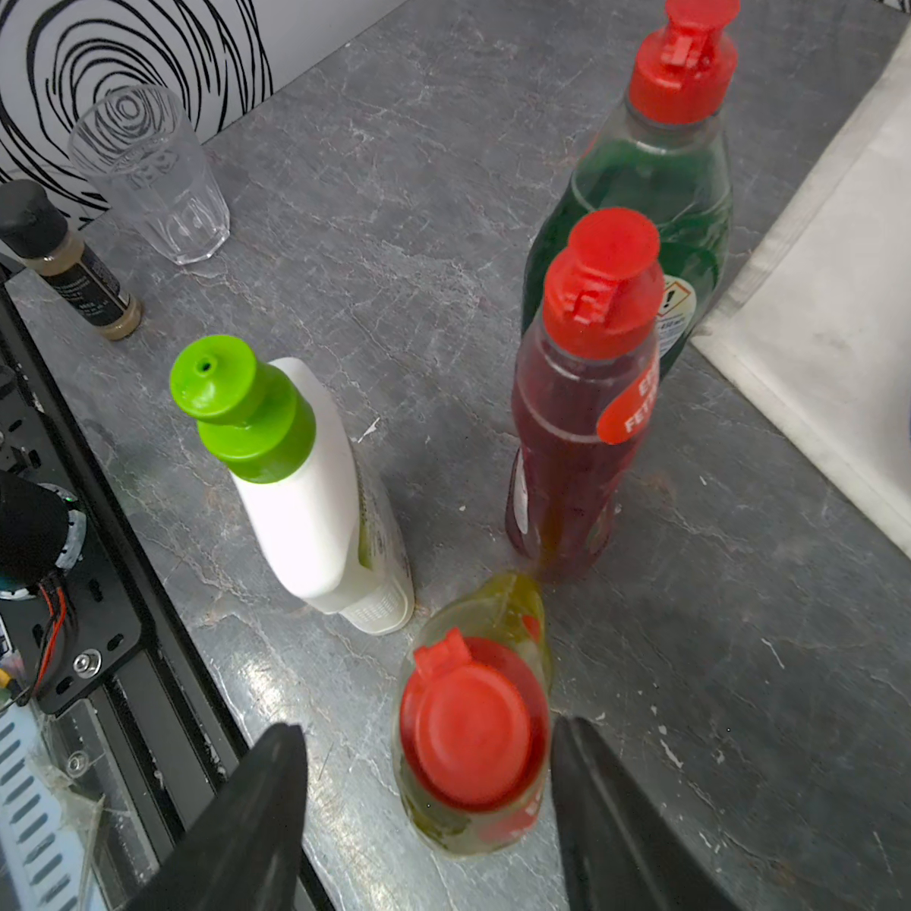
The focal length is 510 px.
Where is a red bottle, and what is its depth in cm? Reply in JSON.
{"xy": [586, 381], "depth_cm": 14.2}
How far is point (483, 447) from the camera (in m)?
0.329
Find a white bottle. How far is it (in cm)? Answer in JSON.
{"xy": [267, 412], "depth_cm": 13.8}
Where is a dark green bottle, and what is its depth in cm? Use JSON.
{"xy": [651, 165], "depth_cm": 17.8}
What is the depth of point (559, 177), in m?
0.402
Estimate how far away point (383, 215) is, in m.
0.412
